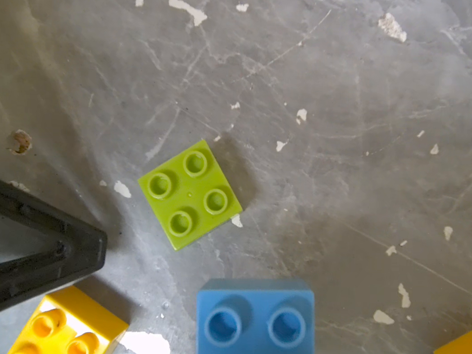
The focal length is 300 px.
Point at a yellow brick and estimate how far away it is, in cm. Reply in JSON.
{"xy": [64, 345], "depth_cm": 12.0}
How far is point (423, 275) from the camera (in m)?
0.145
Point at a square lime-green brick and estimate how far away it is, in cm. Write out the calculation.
Position in the image: (190, 195)
Edges: (170, 159), (209, 231)
Size in the image = sqrt((209 - 170)^2 + (231 - 159)^2) = 82 px
Real size ≈ 3.1 cm
Depth = focal length * real size / size in the image = 300 * 3.1 / 82 = 11.3 cm
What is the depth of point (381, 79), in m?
0.147
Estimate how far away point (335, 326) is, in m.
0.143
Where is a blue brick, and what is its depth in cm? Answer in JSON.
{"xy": [256, 317], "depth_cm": 7.8}
